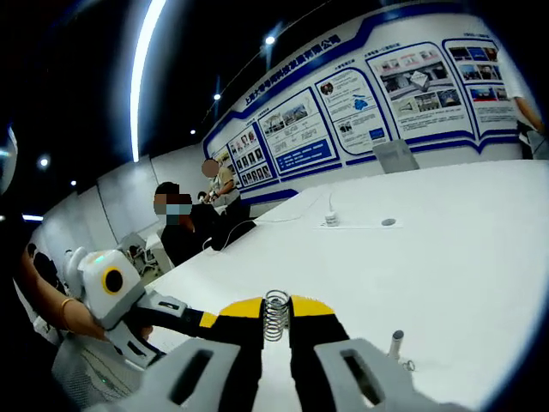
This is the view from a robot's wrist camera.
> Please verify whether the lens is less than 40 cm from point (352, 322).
Yep.
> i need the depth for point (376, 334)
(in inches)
Roughly 6.4 in.
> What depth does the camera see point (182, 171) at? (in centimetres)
Roughly 426.6 cm.
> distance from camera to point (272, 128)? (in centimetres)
Roughly 271.3 cm.
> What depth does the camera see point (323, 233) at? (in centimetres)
Roughly 50.4 cm.
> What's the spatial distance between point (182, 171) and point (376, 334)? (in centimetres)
Roughly 506.0 cm.
